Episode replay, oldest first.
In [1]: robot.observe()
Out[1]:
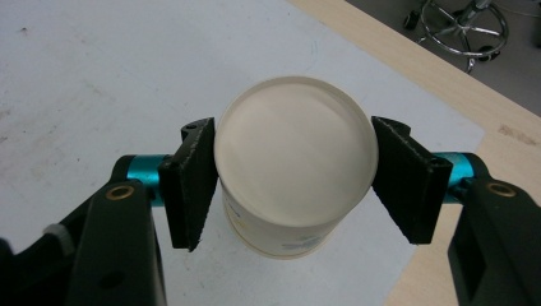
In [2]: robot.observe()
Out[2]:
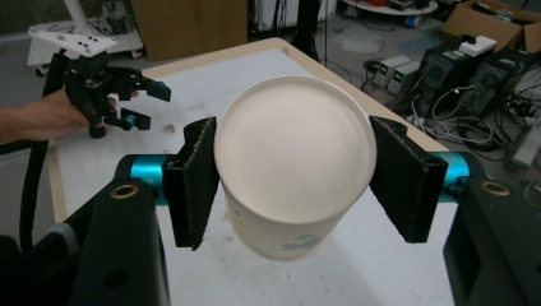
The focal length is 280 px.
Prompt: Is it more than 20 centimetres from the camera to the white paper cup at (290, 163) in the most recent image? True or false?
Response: false

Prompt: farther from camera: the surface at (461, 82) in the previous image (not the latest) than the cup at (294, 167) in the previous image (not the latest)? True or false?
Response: true

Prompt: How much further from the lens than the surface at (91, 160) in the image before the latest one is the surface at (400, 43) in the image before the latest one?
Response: by 8.6 centimetres

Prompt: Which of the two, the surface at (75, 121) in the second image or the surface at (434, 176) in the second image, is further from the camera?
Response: The surface at (75, 121) in the second image, I'd say.

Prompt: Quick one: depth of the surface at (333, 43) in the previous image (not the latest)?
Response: The depth is 33.7 centimetres.

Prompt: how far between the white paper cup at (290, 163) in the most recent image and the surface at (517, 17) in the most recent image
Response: roughly 285.4 centimetres

